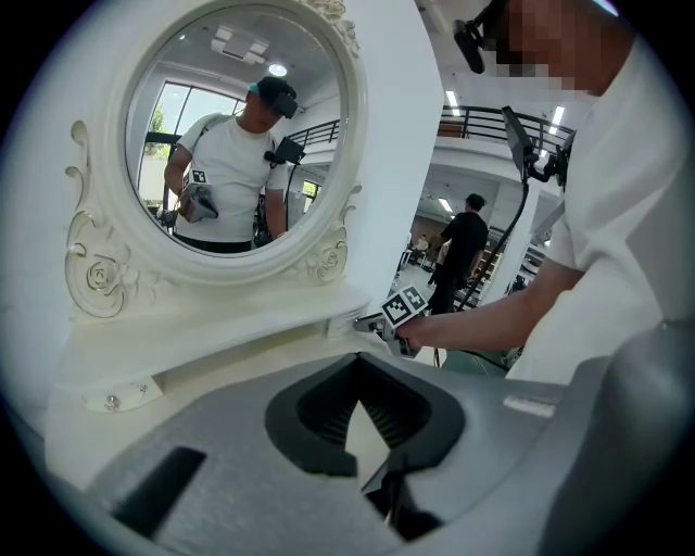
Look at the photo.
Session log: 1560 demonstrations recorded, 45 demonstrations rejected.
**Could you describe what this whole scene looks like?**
A person in a white T-shirt stands at an ornate cream-coloured dressing table with an oval mirror, which shows their reflection. A dark-jawed gripper fills the foreground. Behind them is a bright, large room with an upper railing and someone dressed in black.

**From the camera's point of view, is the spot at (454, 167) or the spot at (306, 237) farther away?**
spot at (454, 167)

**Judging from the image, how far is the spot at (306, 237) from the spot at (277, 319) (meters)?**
0.202

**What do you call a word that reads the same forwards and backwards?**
A palindrome

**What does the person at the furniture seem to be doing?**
Using hand-held grippers at a dressing table

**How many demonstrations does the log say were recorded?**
1560 demonstrations

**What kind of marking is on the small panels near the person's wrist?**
They carry black-and-white square patterns, like printed tracking markers.

